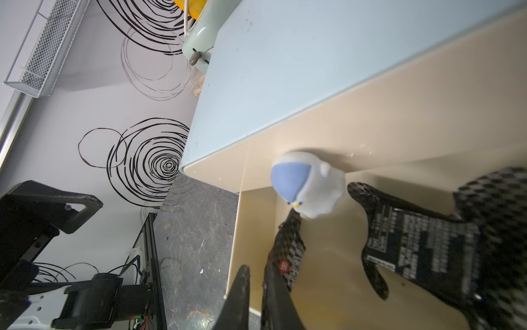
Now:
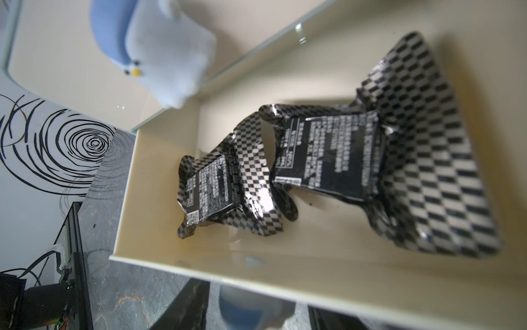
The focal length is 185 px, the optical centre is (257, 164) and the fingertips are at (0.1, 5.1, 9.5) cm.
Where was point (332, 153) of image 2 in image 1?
[428, 251]
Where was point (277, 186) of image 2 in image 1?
[368, 263]
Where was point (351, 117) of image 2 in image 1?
[448, 222]
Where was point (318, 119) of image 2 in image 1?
[412, 214]
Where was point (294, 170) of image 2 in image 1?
[388, 255]
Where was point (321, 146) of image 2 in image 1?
[415, 241]
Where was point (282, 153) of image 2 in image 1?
[374, 235]
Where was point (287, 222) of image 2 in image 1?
[378, 297]
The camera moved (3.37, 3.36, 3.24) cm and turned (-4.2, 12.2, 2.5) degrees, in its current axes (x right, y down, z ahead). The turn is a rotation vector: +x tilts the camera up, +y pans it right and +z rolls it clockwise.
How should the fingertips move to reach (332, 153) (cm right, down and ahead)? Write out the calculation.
In image 1: (428, 251)
Lens distortion: small, but non-square pixels can throw off triangulation
Depth ≈ 7.7 cm
Right of the camera = (x - centre x) · depth / focal length = (332 - 257) · 7.7 / 185 = 3.1 cm
Down from the camera = (y - centre y) · depth / focal length = (153 - 164) · 7.7 / 185 = -0.5 cm
From the fingertips = (right, down, depth) - fingertips = (3.1, -0.5, 7.7) - (0.1, 5.1, 9.5) = (3.0, -5.6, -1.8) cm
Would closing now pinch that exact spot? no
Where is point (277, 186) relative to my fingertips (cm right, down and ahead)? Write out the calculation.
In image 1: (368, 263)
Lens distortion: small, but non-square pixels can throw off triangulation
Depth ≈ 9.1 cm
Right of the camera = (x - centre x) · depth / focal length = (277 - 257) · 9.1 / 185 = 1.0 cm
Down from the camera = (y - centre y) · depth / focal length = (186 - 164) · 9.1 / 185 = 1.1 cm
From the fingertips = (right, down, depth) - fingertips = (1.0, 1.1, 9.1) - (0.1, 5.1, 9.5) = (0.9, -4.0, -0.4) cm
Would closing now pinch that exact spot? no
